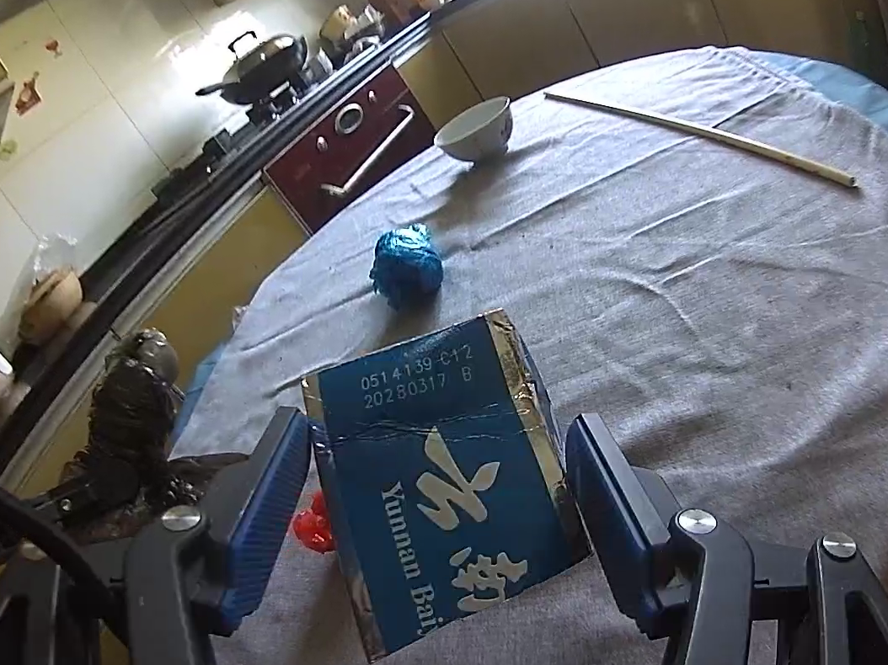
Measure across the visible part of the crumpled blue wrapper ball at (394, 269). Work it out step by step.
Real size ≈ 6.8 cm
Edges: (370, 276), (440, 258)
Apparent size = √((440 − 370)² + (276 − 258)²) = 72 px
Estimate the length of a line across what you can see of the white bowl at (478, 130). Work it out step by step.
Real size ≈ 10.3 cm
Edges: (441, 151), (513, 120)
Apparent size = √((513 − 441)² + (151 − 120)²) = 78 px
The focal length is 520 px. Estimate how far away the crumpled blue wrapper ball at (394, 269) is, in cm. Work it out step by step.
Depth = focal length × real size ÷ apparent size = 520 × 6.8 ÷ 72 = 49.1 cm
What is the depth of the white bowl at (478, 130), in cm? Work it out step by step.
Depth = focal length × real size ÷ apparent size = 520 × 10.3 ÷ 78 = 68.7 cm
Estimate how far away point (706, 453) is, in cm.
22.3
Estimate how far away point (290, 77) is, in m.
1.34
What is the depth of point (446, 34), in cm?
158.9
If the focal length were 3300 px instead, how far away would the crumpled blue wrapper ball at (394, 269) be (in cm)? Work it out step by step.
Depth = focal length × real size ÷ apparent size = 3300 × 6.8 ÷ 72 = 311.7 cm
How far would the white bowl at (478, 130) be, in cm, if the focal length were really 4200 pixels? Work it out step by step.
Depth = focal length × real size ÷ apparent size = 4200 × 10.3 ÷ 78 = 554.6 cm
